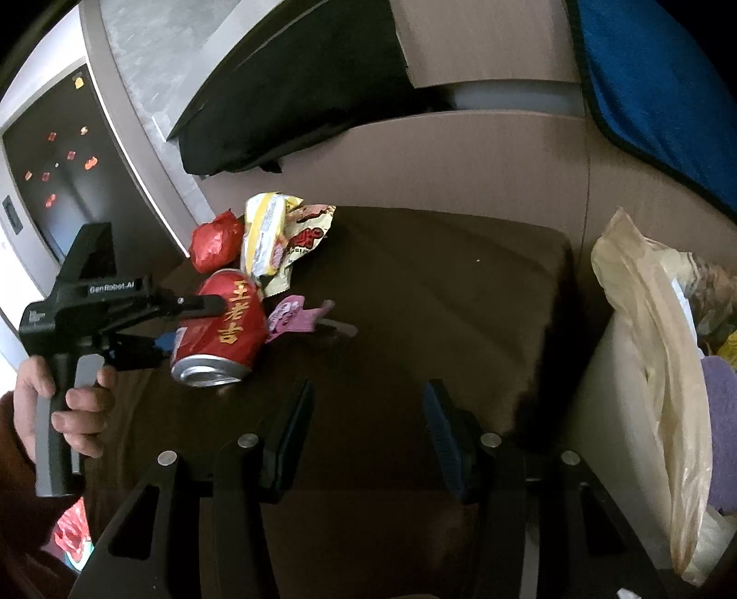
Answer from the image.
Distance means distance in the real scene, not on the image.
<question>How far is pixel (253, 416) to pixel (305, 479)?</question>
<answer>I'd say 64 millimeters.</answer>
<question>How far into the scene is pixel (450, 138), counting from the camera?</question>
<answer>Roughly 223 millimeters.</answer>
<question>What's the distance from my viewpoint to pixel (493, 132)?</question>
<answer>That's 192 millimeters.</answer>
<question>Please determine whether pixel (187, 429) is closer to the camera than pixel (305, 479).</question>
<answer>Nope.</answer>
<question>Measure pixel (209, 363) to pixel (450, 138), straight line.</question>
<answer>Close to 280 millimeters.</answer>
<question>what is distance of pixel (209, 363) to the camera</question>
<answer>174 millimeters or so.</answer>
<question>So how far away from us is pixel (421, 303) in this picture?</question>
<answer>Close to 204 millimeters.</answer>
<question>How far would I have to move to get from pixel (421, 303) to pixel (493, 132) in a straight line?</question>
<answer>Around 167 millimeters.</answer>
